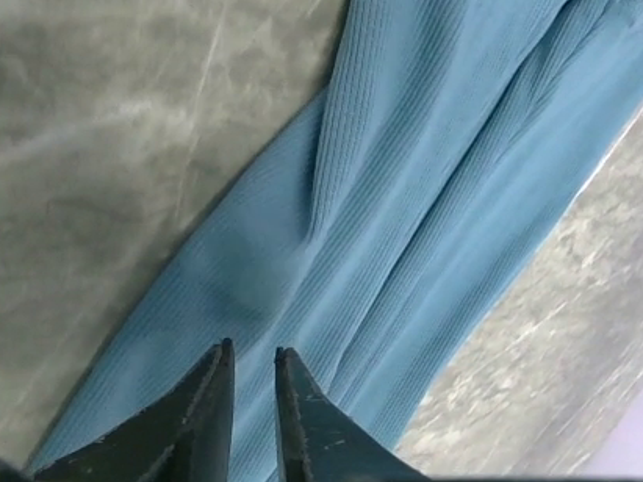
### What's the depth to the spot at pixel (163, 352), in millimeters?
169 mm.

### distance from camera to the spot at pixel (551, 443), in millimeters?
517 mm.

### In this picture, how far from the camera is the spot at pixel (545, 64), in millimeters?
219 mm.

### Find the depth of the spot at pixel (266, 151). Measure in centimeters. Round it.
17 cm.

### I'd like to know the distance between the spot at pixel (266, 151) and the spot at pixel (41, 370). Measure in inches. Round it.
3 in.

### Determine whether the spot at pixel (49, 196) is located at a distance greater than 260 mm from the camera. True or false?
False.

